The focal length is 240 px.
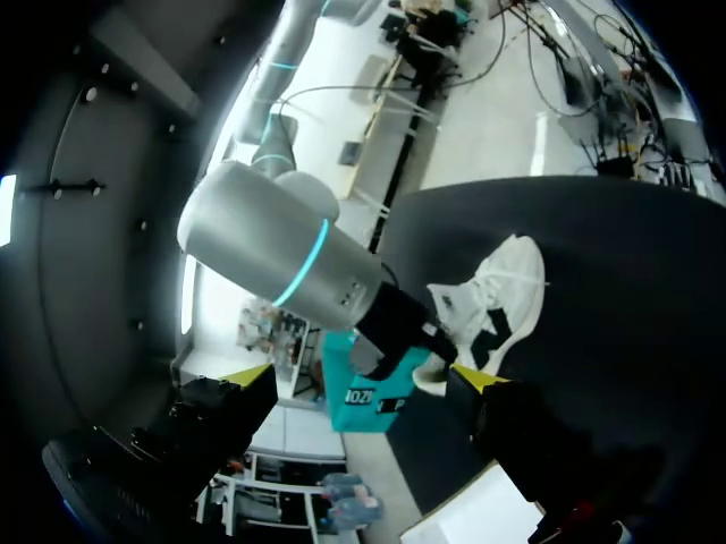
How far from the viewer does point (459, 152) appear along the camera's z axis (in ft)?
6.26

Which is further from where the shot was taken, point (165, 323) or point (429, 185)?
point (165, 323)

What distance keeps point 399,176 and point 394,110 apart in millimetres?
987

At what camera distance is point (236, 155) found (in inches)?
100.80

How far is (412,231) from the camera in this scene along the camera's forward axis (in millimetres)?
765

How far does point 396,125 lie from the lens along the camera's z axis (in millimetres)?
2991

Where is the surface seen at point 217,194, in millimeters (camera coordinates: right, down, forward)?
(-111, -64, 148)

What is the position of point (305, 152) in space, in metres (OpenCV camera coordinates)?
(-0.778, -1.681, 2.801)

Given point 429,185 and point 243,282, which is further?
point 429,185

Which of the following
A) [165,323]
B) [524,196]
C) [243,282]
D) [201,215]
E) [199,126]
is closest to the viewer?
[201,215]

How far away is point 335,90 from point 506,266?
11.857ft

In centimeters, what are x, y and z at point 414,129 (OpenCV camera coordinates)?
(75.6, -224.7, 304.9)

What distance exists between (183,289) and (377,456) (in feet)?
9.63

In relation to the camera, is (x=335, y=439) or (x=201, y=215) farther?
(x=335, y=439)

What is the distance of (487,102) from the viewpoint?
1.54m

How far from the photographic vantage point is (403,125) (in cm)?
301.0

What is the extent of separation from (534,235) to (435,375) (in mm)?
284

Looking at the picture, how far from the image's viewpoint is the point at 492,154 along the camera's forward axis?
4.836 ft

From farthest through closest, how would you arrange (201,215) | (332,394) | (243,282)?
(332,394), (243,282), (201,215)

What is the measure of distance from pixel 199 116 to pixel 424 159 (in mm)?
3025

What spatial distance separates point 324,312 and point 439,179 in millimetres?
2365

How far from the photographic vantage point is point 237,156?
2569mm

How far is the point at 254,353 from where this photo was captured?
3.40m
